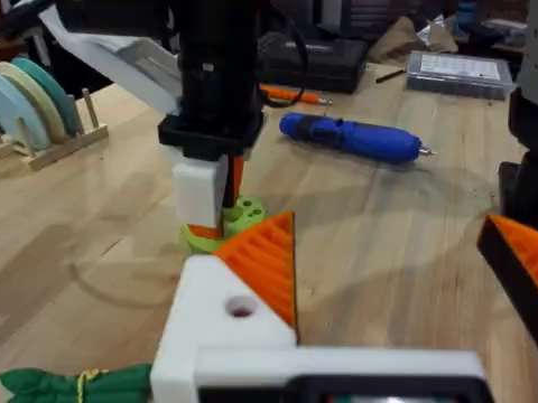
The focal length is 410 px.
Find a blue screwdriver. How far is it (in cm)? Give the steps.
Location: (385, 143)
Edge pixels: (280, 123), (434, 153)
Span in the image = sqrt((434 - 280)^2 + (153 - 123)^2) = 157 px
Actual span: about 23.0 cm
Distance = focal length * actual span / span in the image = 410 * 23.0 / 157 = 60.1 cm
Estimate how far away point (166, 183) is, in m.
0.518
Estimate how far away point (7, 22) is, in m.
0.274
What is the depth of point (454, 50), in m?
1.728
